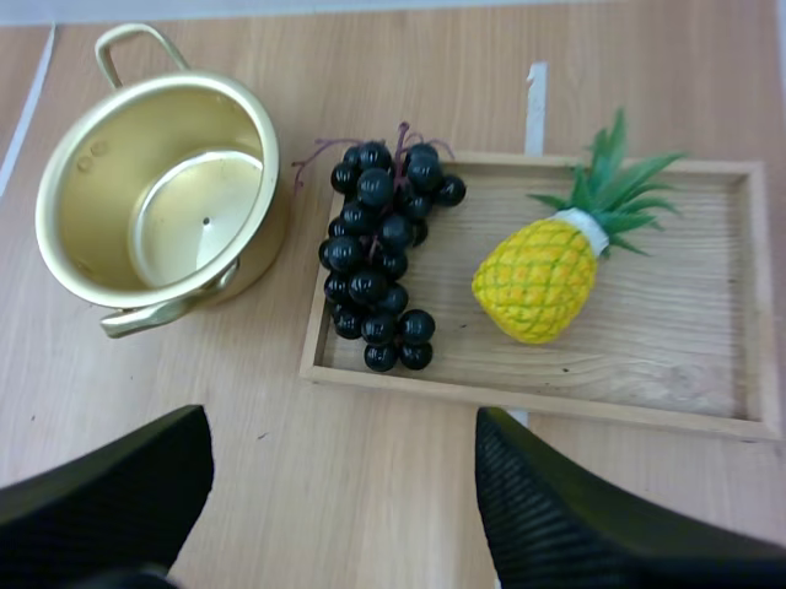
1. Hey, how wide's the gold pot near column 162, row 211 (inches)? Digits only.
6.4
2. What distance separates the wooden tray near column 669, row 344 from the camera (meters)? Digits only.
0.275
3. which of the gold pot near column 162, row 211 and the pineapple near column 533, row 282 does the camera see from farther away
gold pot
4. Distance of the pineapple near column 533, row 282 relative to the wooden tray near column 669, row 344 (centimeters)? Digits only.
10.2
